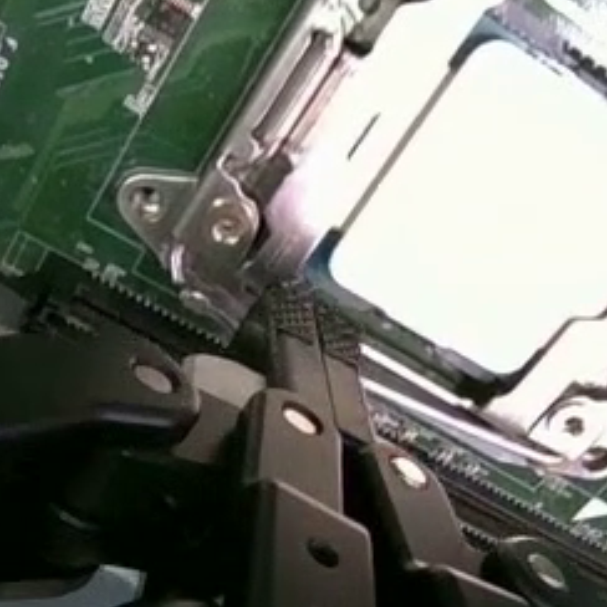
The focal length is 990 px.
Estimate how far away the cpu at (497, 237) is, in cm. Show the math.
True span ≈ 4.4 cm
Edges: (428, 338), (598, 93)
Span in the image = sqrt((598 - 428)^2 + (338 - 93)^2) = 298 px
Depth = focal length * true span / span in the image = 990 * 4.4 / 298 = 14.6 cm
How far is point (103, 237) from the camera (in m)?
0.16
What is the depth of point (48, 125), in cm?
15.2
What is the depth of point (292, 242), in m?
0.15
